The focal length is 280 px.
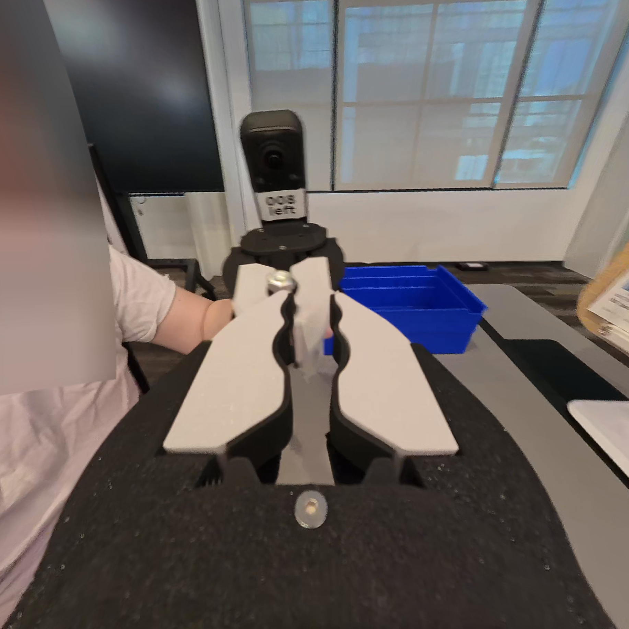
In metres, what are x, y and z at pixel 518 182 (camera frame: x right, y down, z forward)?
(1.941, -1.256, 2.671)

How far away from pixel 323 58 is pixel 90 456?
3.031 m

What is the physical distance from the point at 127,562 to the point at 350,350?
6.8 centimetres

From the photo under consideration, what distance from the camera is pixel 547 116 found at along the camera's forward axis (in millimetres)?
2423

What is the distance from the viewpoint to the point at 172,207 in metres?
2.760

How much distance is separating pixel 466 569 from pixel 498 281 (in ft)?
10.260

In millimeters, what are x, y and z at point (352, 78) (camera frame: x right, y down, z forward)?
(318, -1985, 2354)

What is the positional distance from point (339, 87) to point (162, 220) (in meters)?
2.061

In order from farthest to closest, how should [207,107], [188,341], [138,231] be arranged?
[138,231], [207,107], [188,341]

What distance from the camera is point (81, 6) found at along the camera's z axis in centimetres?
116.7

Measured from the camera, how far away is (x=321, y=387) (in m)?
0.451

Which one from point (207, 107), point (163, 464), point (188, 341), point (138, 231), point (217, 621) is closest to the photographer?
point (217, 621)

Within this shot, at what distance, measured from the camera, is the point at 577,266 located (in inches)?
109.88

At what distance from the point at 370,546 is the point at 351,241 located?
9.895ft

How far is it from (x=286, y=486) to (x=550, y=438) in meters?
0.455

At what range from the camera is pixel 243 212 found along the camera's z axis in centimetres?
273.8

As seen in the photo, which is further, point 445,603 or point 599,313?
point 599,313

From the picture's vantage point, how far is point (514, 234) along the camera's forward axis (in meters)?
2.837

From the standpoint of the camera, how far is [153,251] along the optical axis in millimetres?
3004

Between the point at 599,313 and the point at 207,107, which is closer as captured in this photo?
the point at 599,313

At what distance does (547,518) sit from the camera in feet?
0.169

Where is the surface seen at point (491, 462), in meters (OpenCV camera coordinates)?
(0.038, 0.032, 0.060)

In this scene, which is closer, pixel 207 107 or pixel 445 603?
pixel 445 603
